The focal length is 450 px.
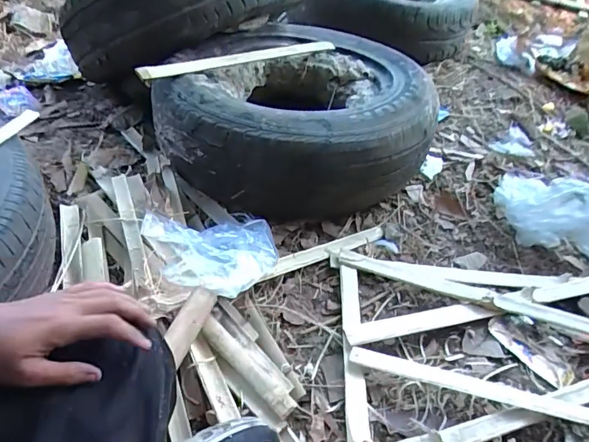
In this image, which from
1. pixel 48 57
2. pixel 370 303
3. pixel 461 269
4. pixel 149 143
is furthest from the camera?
pixel 48 57

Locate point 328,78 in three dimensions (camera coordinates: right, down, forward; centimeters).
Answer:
(7.6, -32.5, 103.3)

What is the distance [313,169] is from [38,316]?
0.49 meters

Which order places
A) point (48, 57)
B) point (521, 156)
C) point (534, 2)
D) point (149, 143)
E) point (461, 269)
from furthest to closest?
point (534, 2), point (48, 57), point (521, 156), point (149, 143), point (461, 269)

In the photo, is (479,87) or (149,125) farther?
(479,87)

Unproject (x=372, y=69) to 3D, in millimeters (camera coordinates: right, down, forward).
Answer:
(173, -338, 1017)

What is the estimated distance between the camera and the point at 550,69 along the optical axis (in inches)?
59.94

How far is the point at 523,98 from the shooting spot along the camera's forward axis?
1.38m

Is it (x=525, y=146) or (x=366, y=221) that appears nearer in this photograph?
(x=366, y=221)

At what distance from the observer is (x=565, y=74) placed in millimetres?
1498

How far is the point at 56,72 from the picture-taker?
1.21 m

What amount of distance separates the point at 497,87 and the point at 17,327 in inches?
56.02

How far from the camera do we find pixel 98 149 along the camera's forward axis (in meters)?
0.96

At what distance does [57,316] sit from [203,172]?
47.1 centimetres

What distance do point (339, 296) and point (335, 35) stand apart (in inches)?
27.90

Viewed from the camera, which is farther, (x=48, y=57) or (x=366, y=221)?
(x=48, y=57)

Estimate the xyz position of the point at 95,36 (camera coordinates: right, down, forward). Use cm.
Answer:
(-41.8, -38.7, 92.2)

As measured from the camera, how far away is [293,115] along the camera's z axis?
2.438 ft

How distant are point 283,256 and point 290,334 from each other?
14.4 cm

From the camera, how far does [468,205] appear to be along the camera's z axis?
0.98 meters

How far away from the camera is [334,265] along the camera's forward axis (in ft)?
2.54

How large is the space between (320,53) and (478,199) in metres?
0.48

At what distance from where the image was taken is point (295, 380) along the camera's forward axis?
624 mm
